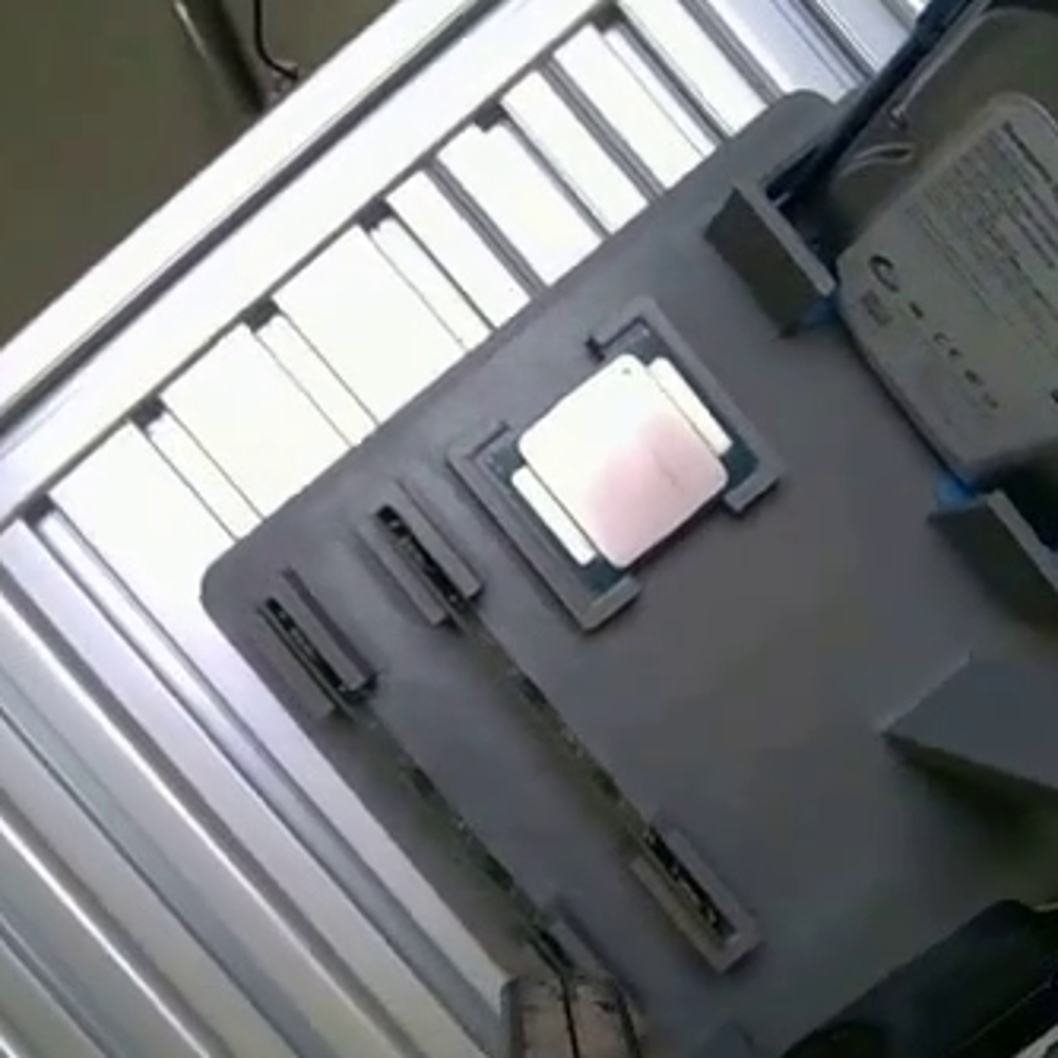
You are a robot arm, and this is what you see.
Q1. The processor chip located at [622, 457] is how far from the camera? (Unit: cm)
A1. Around 30.9 cm

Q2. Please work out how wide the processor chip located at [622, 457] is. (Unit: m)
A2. Around 0.048 m

